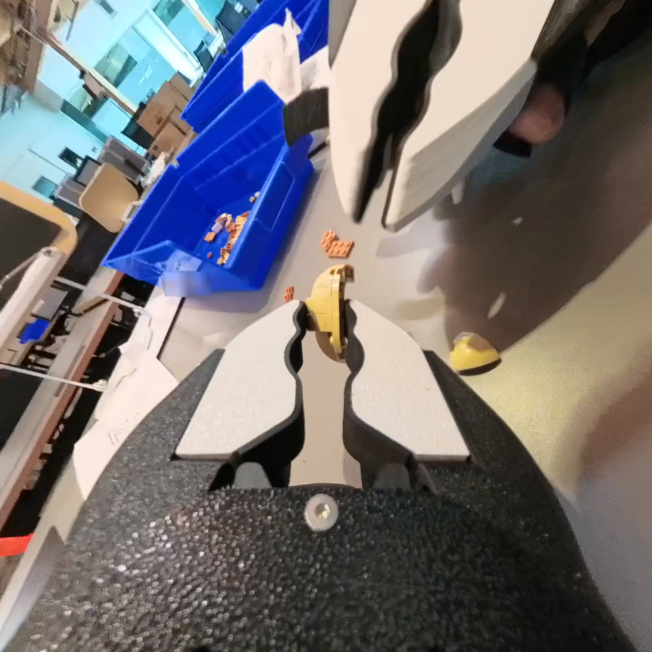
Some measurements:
the tan curved lego assembly @ <330, 310> or the orange lego plate @ <337, 243> in front: the tan curved lego assembly
front-most of the blue bin @ <218, 218>, the grey table @ <529, 405>: the grey table
which nearer the spot at pixel <343, 12> vs the spot at pixel <528, 514>: the spot at pixel <528, 514>
